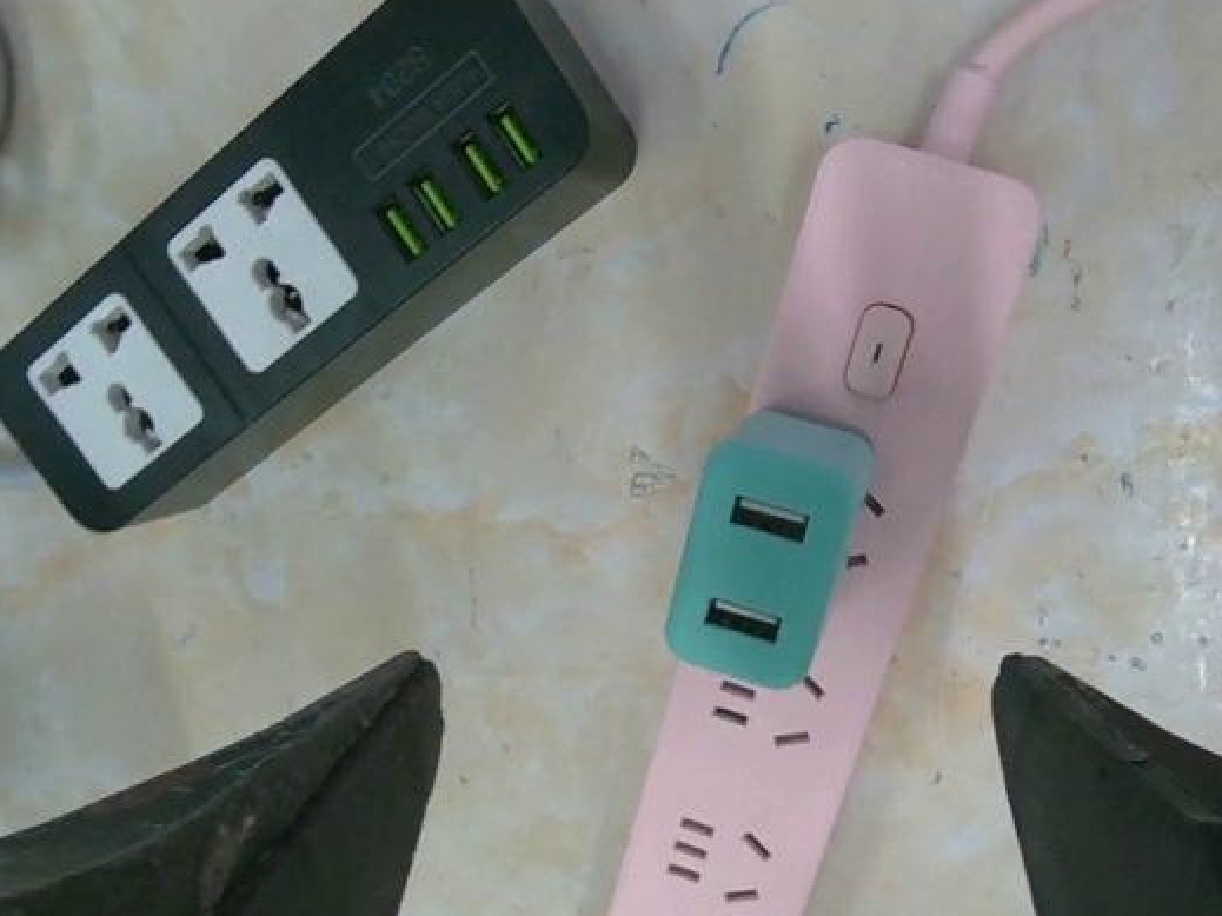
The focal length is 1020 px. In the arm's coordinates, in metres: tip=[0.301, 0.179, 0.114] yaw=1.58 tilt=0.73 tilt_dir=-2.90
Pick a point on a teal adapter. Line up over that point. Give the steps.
Teal adapter: at (782, 493)
Spot straight below the gripper: (753, 631)
Offset right in the picture ≈ 0.005 m
Offset up in the picture ≈ 0.024 m
Picture right, in the arm's axes = (cos(yaw), sin(yaw)) = (cos(1.58), sin(1.58)) = (-0.009, 1.000)
Picture up, in the arm's axes = (-sin(yaw), cos(yaw)) = (-1.000, -0.009)
Move = offset right × picture right + offset up × picture up = 0.005 × (-0.009, 1.000) + 0.024 × (-1.000, -0.009) = (-0.024, 0.005) m
Goal = tip + move = (0.301, 0.179) + (-0.024, 0.005) = (0.277, 0.184) m
Distance to move = √((-0.024)² + 0.005²) = 0.025 m
Already lined up (within 0.02 m)? 0.025 ≥ 0.02, so no
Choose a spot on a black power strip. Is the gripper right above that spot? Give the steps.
Black power strip: at (441, 144)
Spot straight below the gripper: (753, 631)
Offset right in the picture ≈ -0.071 m
Offset up in the picture ≈ 0.088 m
Picture right, in the arm's axes = (cos(yaw), sin(yaw)) = (cos(1.58), sin(1.58)) = (-0.009, 1.000)
Picture up, in the arm's axes = (-sin(yaw), cos(yaw)) = (-1.000, -0.009)
Move = offset right × picture right + offset up × picture up = -0.071 × (-0.009, 1.000) + 0.088 × (-1.000, -0.009) = (-0.087, -0.072) m
Goal = tip + move = (0.301, 0.179) + (-0.087, -0.072) = (0.214, 0.107) m
Distance to move = √((-0.087)² + (-0.072)²) = 0.113 m
Lined up (within 0.02 m)? 0.113 ≥ 0.02, so no
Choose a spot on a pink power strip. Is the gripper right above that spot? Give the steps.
Pink power strip: at (921, 222)
Spot straight below the gripper: (753, 631)
Offset right in the picture ≈ 0.025 m
Offset up in the picture ≈ 0.072 m
Picture right, in the arm's axes = (cos(yaw), sin(yaw)) = (cos(1.58), sin(1.58)) = (-0.009, 1.000)
Picture up, in the arm's axes = (-sin(yaw), cos(yaw)) = (-1.000, -0.009)
Move = offset right × picture right + offset up × picture up = 0.025 × (-0.009, 1.000) + 0.072 × (-1.000, -0.009) = (-0.072, 0.024) m
Goal = tip + move = (0.301, 0.179) + (-0.072, 0.024) = (0.229, 0.203) m
Distance to move = √((-0.072)² + 0.024²) = 0.076 m
Lined up (within 0.02 m)? 0.076 ≥ 0.02, so no
